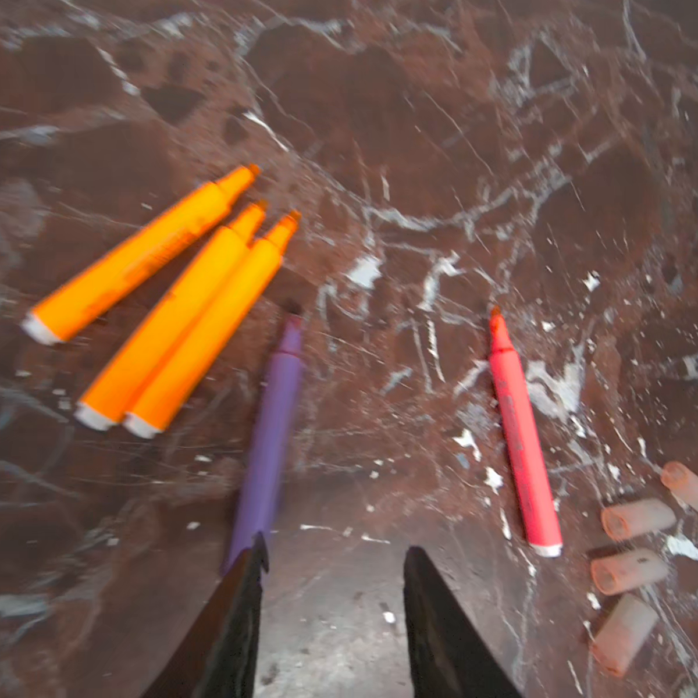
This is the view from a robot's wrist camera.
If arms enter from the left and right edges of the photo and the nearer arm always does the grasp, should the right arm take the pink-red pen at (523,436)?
yes
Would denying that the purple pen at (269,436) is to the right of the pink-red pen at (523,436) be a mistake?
no
